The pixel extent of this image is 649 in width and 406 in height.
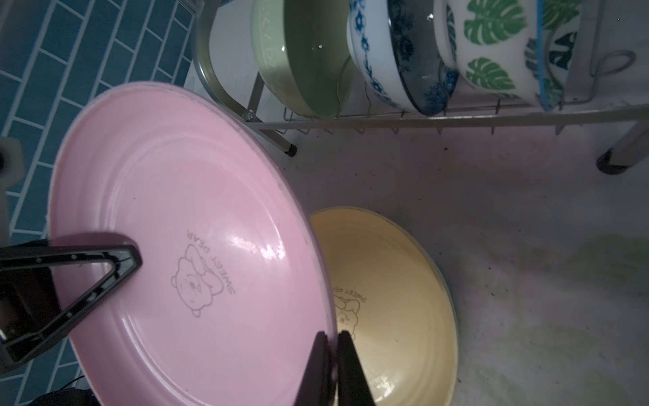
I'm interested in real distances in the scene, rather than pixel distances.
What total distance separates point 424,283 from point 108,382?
0.755ft

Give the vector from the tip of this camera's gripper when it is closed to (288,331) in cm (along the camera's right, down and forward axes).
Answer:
(-2.0, 0.4, 1.7)

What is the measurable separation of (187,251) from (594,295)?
0.885 ft

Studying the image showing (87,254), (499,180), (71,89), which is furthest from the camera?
(71,89)

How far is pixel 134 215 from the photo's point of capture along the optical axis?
0.467 feet

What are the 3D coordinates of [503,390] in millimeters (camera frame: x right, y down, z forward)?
(129, 124, 169)

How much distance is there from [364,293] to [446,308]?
0.071 m

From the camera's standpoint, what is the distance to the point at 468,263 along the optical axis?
0.196 m

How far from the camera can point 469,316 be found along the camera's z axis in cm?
18.8

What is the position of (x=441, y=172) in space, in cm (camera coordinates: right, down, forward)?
(10.8, -3.6, 22.1)

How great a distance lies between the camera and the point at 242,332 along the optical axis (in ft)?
0.420

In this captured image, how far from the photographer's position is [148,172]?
12.9 centimetres

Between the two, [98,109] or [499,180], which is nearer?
[98,109]

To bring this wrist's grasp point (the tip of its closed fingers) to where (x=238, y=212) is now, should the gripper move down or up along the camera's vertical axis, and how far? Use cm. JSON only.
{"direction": "up", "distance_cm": 5.0}

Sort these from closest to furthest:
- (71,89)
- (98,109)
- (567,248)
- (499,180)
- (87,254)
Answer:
(98,109)
(87,254)
(567,248)
(499,180)
(71,89)

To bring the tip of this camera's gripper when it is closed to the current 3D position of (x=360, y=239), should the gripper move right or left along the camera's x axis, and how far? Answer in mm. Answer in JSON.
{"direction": "right", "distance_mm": 29}

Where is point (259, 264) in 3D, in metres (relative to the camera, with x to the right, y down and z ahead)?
(-0.036, 0.025, 0.117)

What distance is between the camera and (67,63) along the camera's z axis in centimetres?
44.8

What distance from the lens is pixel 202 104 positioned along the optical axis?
9.0 centimetres

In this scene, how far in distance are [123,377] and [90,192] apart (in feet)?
0.378

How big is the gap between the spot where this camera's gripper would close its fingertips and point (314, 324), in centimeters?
1.0

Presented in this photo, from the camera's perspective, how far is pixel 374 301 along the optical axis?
214 mm

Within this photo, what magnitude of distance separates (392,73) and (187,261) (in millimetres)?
162

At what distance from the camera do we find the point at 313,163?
0.998 feet

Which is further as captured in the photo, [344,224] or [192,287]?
[344,224]

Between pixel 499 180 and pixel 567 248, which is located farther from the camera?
pixel 499 180

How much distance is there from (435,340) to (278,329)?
0.136 m
